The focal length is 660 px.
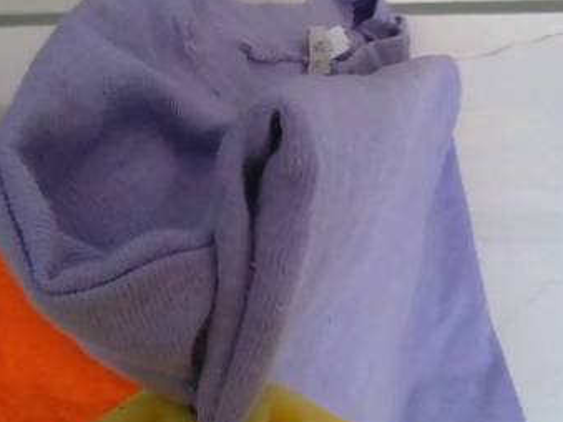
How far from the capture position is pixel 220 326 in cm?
7.6

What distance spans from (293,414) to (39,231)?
0.038 m

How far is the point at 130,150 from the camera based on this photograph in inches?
3.96

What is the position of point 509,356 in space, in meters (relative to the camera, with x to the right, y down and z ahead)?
(0.116, 0.075, 0.354)

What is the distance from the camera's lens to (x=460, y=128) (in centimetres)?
37.5

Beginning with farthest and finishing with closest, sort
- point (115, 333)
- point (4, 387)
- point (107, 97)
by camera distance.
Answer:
point (4, 387), point (107, 97), point (115, 333)

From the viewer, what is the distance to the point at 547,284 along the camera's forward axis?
1.189 ft

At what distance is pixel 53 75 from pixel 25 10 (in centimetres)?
32.8

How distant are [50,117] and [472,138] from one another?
31.7 centimetres

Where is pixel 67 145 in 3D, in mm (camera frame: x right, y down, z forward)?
(-31, -10, 92)

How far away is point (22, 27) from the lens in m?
0.375

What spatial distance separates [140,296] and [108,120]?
0.036 metres

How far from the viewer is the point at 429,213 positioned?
333mm

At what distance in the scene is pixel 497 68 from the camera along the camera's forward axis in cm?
38.3

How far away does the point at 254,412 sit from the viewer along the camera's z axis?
0.270 ft

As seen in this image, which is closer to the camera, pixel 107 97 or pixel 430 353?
pixel 107 97

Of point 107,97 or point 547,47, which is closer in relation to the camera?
point 107,97

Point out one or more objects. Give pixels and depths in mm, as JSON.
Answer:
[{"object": "lavender t-shirt", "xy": [243, 215], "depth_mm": 77}]
